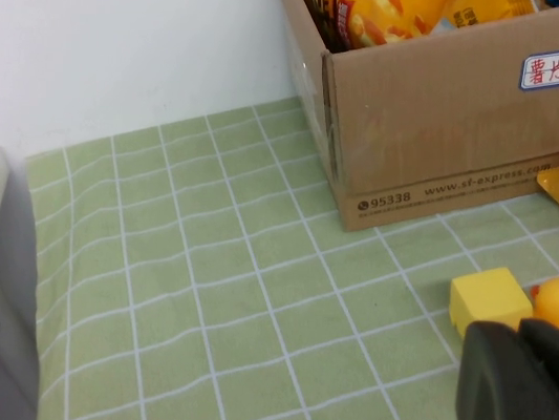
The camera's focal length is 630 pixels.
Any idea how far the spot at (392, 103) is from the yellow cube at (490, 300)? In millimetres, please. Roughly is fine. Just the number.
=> 143
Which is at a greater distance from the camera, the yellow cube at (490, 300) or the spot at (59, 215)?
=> spot at (59, 215)
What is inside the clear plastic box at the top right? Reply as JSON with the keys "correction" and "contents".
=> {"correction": "The box is brown cardboard, not clear plastic.", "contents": "brightly coloured packets"}
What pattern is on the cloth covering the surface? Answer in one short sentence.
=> It has a grid of white lines on a green background.
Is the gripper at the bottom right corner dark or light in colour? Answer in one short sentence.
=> The gripper is dark in colour.
